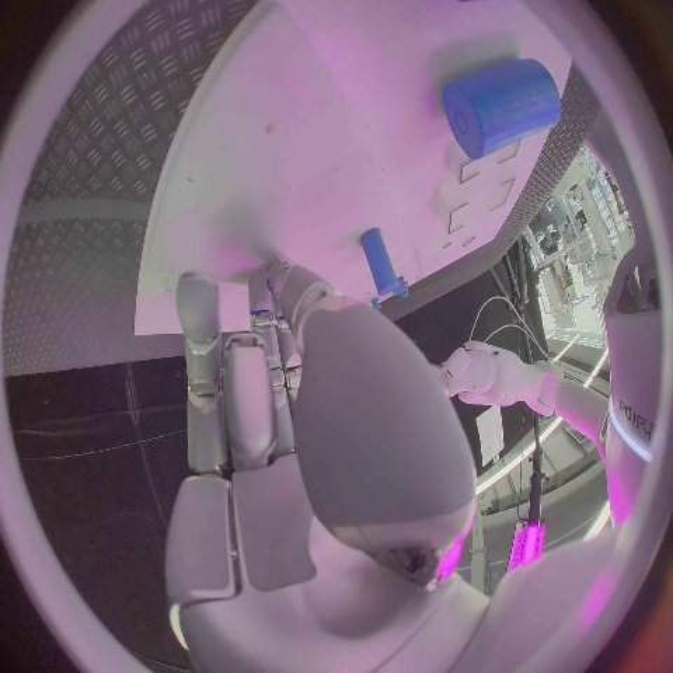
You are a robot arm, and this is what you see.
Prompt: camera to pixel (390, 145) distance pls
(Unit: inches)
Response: It's about 3.2in away.

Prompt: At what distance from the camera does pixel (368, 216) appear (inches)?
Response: Looks like 5.2in.

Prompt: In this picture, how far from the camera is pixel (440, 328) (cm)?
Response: That's 71.3cm.

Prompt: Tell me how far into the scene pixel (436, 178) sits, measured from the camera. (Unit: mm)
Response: Roughly 110mm from the viewpoint.

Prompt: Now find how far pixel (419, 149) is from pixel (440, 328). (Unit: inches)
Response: Estimated: 29.5in.

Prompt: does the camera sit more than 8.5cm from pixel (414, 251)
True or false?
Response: true

